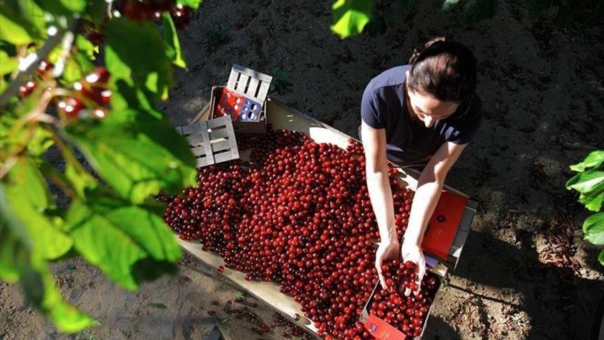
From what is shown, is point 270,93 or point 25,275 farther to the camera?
point 270,93

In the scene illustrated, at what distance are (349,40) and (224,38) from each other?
1125mm

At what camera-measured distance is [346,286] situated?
2246 millimetres

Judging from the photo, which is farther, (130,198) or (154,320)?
(154,320)

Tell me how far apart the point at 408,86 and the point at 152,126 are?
1393 millimetres

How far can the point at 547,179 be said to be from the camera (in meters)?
3.19

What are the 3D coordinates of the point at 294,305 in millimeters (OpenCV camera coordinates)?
(-41, 707, 2291)

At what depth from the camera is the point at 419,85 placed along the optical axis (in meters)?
1.72

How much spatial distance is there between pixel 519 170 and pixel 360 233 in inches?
62.7

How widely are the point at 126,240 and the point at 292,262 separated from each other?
1.70 meters

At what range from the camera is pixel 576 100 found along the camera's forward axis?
3402 mm

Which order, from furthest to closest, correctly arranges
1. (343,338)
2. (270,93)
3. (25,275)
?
(270,93) → (343,338) → (25,275)

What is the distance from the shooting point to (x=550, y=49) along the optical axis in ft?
11.7

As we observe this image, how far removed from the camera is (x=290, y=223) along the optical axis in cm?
240

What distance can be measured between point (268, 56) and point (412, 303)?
252 cm

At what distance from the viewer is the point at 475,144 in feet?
10.8

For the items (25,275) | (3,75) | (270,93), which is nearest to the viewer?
(25,275)

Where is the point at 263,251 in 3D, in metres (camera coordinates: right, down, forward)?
(-0.21, 0.44, 2.37)

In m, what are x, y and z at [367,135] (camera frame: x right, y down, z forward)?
(0.31, -0.16, 2.10)

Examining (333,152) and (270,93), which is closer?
(333,152)

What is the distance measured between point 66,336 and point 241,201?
171 centimetres

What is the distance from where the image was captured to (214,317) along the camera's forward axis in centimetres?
302

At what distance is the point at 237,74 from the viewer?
2.75 m
